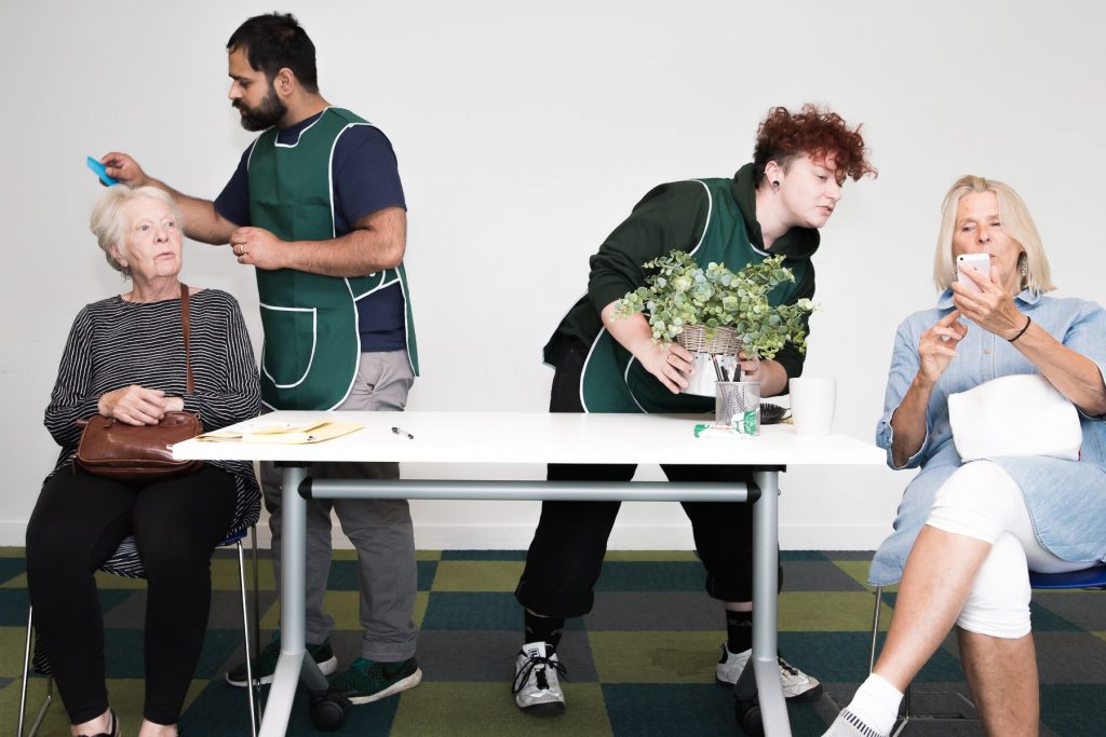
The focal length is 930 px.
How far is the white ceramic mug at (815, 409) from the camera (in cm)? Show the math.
Endpoints: (812, 376), (812, 435)
Physical size ≈ 11.1 cm
Apparent size = 435 - 376 = 59 px
Depth = focal length · physical size / apparent size = 930 · 11.1 / 59 = 175.0 cm
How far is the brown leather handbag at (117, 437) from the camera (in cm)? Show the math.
Endpoints: (189, 294), (74, 460)
Physical size ≈ 40.5 cm
Apparent size = √((189 - 74)² + (460 - 294)²) = 202 px
Depth = focal length · physical size / apparent size = 930 · 40.5 / 202 = 186.5 cm
